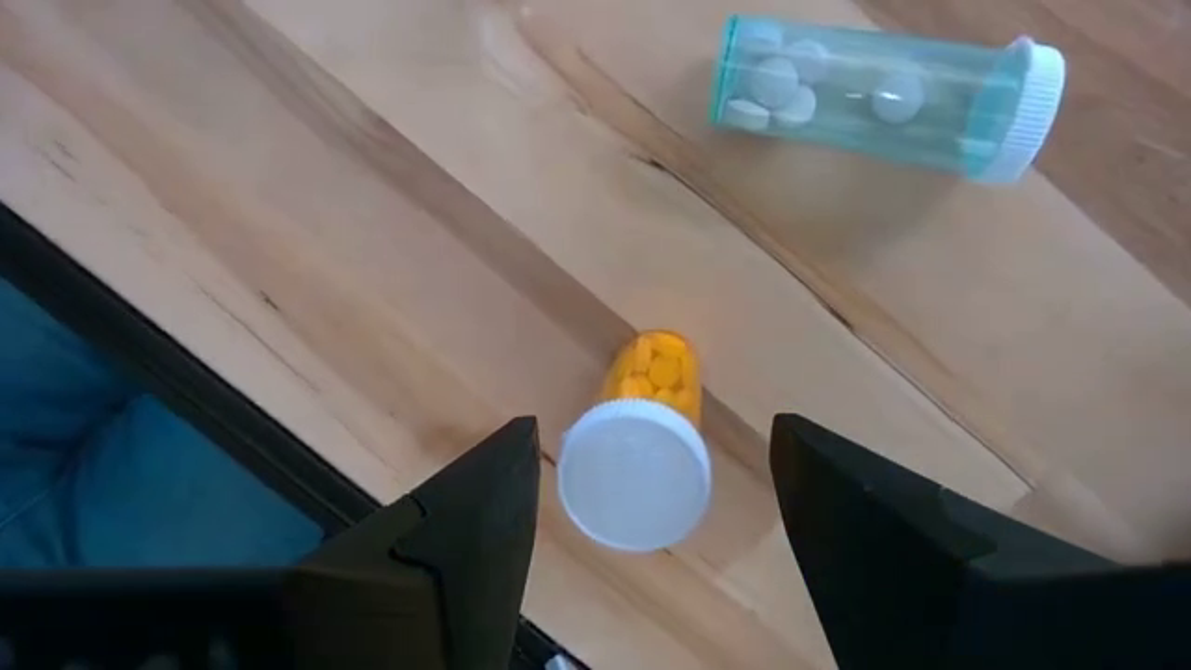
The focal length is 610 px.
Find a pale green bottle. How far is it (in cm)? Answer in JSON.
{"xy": [875, 84], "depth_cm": 12.6}
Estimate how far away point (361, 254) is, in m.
0.16
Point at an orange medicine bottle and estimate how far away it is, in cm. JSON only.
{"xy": [642, 447], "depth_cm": 10.2}
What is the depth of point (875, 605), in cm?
7.3
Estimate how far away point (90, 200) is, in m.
0.17
